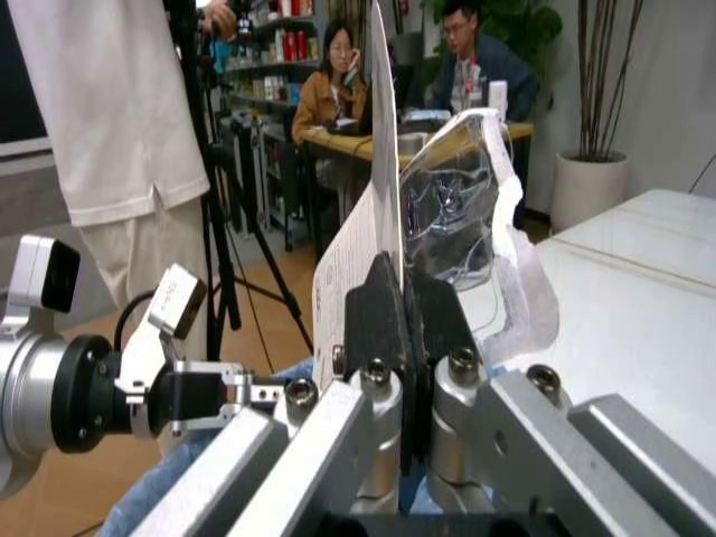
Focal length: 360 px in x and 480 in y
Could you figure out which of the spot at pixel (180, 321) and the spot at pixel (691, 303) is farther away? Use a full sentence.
Between the spot at pixel (691, 303) and the spot at pixel (180, 321), the one that lies farther from the camera is the spot at pixel (691, 303).

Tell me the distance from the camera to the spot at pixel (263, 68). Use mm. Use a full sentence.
From where the picture was taken, the spot at pixel (263, 68) is about 3309 mm away.

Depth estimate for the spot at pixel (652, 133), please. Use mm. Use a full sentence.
Measured from the camera, the spot at pixel (652, 133) is 2127 mm away.

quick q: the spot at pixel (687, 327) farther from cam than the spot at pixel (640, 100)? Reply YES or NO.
NO

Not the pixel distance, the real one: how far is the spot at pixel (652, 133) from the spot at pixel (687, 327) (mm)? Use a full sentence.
As the crow flies, the spot at pixel (652, 133) to the spot at pixel (687, 327) is 2269 mm.

